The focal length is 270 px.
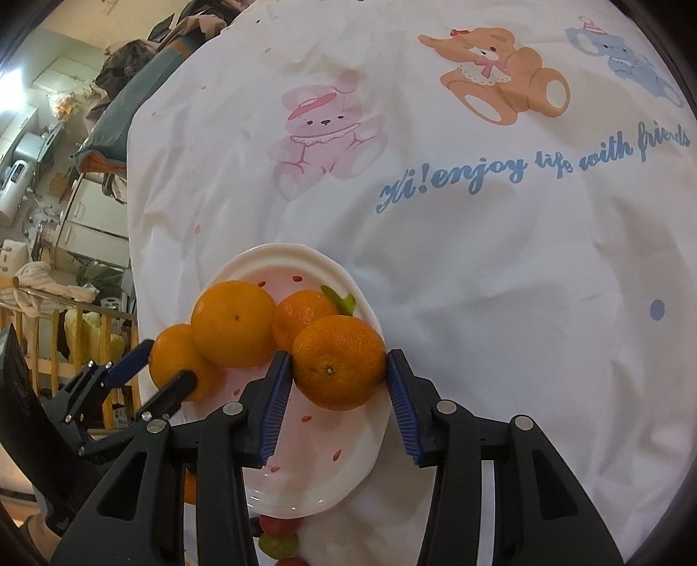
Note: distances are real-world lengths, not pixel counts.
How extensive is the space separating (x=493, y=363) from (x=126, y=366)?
0.249 meters

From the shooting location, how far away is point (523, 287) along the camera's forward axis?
10.7 cm

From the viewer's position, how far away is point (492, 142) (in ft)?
0.405

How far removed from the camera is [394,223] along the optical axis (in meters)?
0.150

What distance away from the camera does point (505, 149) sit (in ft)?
0.391

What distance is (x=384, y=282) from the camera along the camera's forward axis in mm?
154

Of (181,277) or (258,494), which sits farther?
(181,277)

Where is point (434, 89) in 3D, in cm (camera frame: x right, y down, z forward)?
(6.9, -14.2, 14.2)

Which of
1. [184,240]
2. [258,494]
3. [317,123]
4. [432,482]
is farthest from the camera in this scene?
[184,240]

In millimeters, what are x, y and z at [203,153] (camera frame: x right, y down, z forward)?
(-181, -185, 296)

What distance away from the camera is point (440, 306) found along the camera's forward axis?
13.1 centimetres

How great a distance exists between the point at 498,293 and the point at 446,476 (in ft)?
0.312

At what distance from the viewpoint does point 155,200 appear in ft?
1.021

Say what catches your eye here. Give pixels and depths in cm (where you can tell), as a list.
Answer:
- mandarin [338,362]: 10.5 cm
- white cloth [479,261]: 12.1 cm
- green fruit [279,544]

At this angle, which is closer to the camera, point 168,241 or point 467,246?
point 467,246

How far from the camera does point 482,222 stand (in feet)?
0.395

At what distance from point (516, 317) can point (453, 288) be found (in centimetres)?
3.6

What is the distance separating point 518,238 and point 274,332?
0.479 feet
